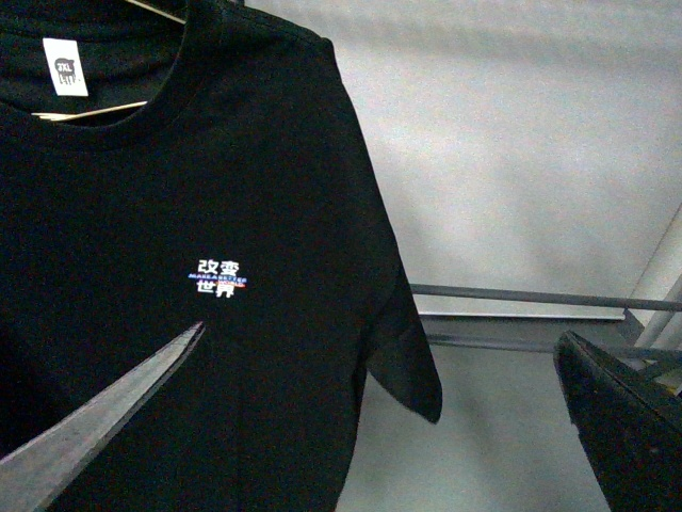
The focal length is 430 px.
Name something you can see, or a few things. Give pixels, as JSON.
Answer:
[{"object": "black shirt", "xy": [213, 353]}, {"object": "coat hanger", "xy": [77, 116]}]

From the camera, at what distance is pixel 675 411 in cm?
7.3

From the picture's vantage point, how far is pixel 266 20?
258 millimetres

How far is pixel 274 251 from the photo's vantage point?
1.074 ft

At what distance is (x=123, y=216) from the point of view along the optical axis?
293 mm

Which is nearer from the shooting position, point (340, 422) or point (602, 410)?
point (602, 410)

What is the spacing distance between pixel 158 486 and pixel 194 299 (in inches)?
10.52

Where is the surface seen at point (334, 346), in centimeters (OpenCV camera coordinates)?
(-0.6, 7.3, 37.1)

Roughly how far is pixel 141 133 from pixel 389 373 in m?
0.28

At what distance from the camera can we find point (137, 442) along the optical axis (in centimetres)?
7.1

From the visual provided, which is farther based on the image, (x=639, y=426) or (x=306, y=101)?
(x=306, y=101)

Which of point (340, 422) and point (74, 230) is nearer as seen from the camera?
point (74, 230)

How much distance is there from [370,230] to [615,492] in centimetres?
26.2

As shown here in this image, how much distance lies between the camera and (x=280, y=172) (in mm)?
297

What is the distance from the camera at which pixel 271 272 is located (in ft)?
1.10

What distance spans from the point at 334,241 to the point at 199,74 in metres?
0.15

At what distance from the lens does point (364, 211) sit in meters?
0.32

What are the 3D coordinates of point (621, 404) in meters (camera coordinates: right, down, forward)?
(0.053, 0.027, 0.079)
